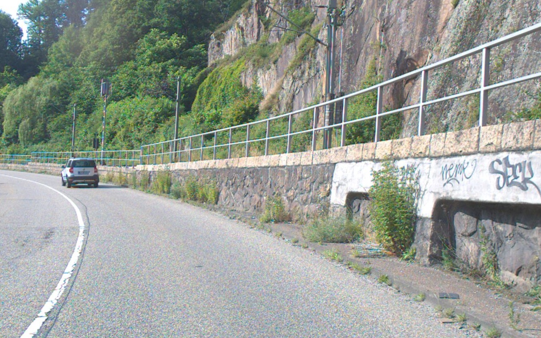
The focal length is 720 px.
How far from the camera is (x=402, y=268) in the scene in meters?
10.1

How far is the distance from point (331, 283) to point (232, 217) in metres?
10.7

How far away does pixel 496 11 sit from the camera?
27.2 meters

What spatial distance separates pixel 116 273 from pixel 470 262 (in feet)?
16.1

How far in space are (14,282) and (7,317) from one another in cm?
238

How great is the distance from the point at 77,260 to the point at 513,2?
19.9 m

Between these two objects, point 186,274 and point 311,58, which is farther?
point 311,58

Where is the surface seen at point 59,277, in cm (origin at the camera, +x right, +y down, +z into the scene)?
(-290, 143, 980)

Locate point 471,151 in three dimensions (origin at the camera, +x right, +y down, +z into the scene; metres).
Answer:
(2.58, -0.22, 9.61)

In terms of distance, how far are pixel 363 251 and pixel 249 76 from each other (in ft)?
180

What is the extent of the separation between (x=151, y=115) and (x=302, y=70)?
31867 mm

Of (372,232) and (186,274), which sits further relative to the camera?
(372,232)

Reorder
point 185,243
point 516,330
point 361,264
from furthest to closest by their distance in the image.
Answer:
point 185,243 → point 361,264 → point 516,330

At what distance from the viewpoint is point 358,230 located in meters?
13.6

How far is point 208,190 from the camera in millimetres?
26082

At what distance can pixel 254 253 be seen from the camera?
12.4 metres

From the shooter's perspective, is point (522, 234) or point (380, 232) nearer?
point (522, 234)

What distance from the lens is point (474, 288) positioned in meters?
8.58

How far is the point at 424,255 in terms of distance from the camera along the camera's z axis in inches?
416

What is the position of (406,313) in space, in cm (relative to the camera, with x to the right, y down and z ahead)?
(141, 144, 770)

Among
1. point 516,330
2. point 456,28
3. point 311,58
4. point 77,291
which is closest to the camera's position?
point 516,330

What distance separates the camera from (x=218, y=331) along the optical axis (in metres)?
6.73

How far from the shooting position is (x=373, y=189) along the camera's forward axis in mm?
11457
